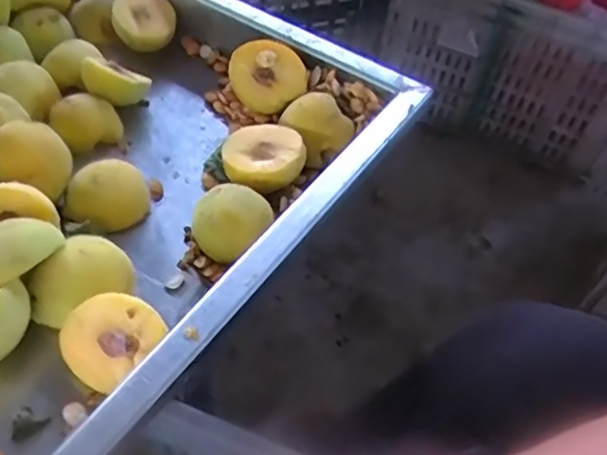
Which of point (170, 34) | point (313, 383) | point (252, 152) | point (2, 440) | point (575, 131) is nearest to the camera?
point (2, 440)

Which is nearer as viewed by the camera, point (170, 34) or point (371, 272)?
point (170, 34)

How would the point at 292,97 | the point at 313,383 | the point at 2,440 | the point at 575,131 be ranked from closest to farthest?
the point at 2,440 → the point at 292,97 → the point at 313,383 → the point at 575,131

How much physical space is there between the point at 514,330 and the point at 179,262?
8.77 inches

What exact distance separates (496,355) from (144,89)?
34.6 centimetres

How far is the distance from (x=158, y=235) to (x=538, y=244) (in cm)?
68.3

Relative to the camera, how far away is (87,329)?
35.9cm

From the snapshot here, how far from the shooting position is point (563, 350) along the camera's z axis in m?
0.35

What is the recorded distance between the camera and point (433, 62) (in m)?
1.08

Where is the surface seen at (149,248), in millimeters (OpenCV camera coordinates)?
(-110, 15, 447)

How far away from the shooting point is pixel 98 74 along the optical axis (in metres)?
0.50

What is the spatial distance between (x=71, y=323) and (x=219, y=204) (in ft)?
0.41

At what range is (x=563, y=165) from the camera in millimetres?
1054

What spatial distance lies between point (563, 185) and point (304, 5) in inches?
19.76

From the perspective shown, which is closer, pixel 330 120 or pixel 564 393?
pixel 564 393

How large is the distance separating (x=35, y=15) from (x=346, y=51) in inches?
11.09

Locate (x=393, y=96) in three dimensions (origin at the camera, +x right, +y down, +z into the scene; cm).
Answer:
(7.2, -10.4, 50.5)

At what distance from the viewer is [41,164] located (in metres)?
0.42

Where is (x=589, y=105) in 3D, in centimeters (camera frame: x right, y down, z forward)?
(43.6, -18.6, 98.3)

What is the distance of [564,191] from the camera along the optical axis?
1016mm

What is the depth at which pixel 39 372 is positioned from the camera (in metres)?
0.37

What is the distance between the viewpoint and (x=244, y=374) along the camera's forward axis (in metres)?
0.80

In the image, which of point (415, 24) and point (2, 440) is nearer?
point (2, 440)
